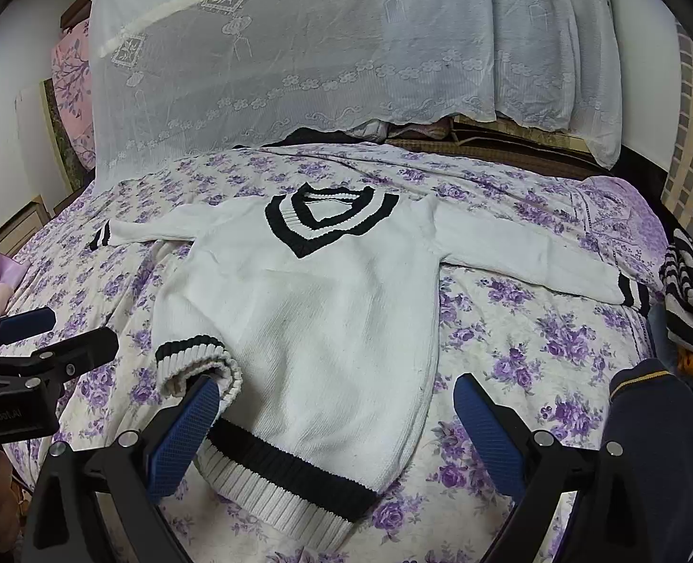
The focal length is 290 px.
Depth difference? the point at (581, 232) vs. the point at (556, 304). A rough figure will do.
96mm.
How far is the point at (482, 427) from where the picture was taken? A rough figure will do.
84mm.
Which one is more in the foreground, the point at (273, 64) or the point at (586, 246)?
The point at (586, 246).
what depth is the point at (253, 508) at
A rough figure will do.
142mm.
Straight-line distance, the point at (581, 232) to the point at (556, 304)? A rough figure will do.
212mm.
